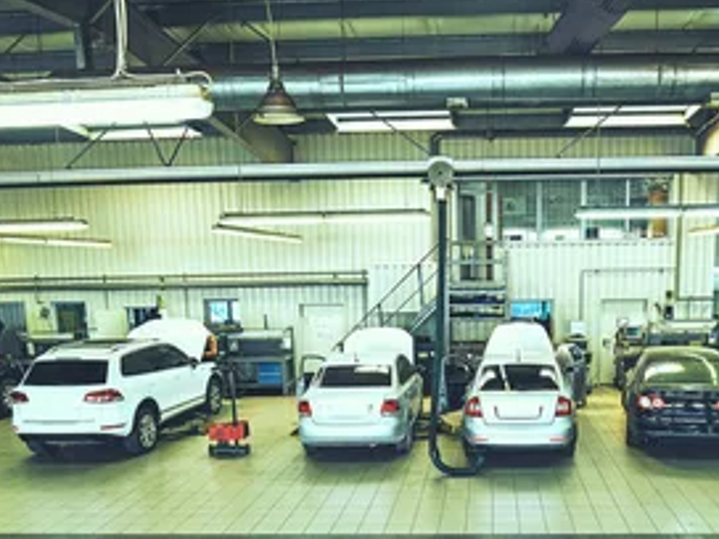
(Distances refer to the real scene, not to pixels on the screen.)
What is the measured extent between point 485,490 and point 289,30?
611 centimetres

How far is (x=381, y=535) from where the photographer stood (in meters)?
4.85

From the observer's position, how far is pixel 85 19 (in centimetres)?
616

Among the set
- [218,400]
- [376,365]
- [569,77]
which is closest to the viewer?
[569,77]

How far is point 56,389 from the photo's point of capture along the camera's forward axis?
284 inches

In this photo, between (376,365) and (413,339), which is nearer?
(376,365)

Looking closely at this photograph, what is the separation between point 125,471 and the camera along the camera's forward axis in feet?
23.3

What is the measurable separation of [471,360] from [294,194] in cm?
550

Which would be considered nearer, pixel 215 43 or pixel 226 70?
pixel 226 70

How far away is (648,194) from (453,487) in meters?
8.60

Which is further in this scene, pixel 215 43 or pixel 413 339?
pixel 413 339

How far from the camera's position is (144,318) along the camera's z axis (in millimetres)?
12986

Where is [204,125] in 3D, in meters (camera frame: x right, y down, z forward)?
(-2.44, -2.39, 9.67)

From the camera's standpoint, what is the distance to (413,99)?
6.31 meters

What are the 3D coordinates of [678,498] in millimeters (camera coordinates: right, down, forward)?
(3261, 2332, 5043)

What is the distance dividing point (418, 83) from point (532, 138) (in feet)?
18.4

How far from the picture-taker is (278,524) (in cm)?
526

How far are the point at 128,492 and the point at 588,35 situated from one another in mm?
6993

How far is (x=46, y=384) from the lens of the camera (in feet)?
24.1

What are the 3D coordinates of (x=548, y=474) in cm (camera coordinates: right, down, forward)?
(219, 234, 589)

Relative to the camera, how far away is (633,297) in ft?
33.4

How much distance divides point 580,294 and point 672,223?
8.15ft

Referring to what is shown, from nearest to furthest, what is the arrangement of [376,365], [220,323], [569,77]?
1. [569,77]
2. [376,365]
3. [220,323]
